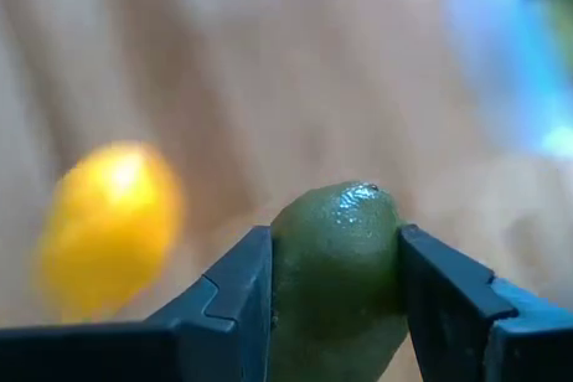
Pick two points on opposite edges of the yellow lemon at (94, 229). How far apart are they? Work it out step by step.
Actual size: about 4.6 cm
Endpoints: (47, 215), (167, 251)
Size in the image = sqrt((167 - 47)^2 + (251 - 215)^2) = 125 px
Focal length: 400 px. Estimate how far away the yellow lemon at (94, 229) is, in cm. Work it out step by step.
Distance = focal length * actual size / size in the image = 400 * 4.6 / 125 = 14.7 cm
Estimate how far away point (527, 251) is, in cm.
25.1
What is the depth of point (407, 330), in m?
0.106
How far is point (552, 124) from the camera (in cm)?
26.4
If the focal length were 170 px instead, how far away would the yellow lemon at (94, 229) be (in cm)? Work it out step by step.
Distance = focal length * actual size / size in the image = 170 * 4.6 / 125 = 6.3 cm
